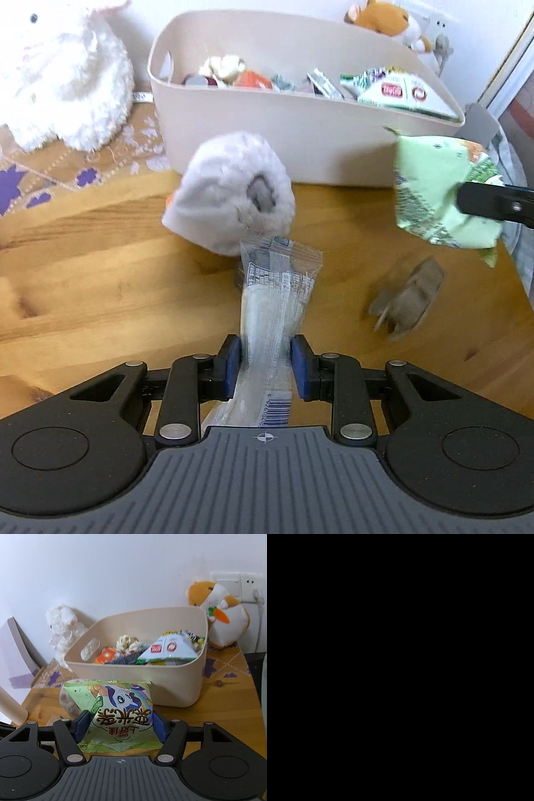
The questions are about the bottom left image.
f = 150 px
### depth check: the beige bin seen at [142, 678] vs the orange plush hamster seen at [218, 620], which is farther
orange plush hamster

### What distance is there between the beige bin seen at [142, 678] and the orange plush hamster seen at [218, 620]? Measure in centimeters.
22.3

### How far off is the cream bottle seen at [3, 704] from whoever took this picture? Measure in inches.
12.7

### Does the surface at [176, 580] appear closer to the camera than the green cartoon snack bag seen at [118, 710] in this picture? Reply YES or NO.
NO

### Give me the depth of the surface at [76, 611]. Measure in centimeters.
47.7

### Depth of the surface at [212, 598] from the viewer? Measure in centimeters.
28.1

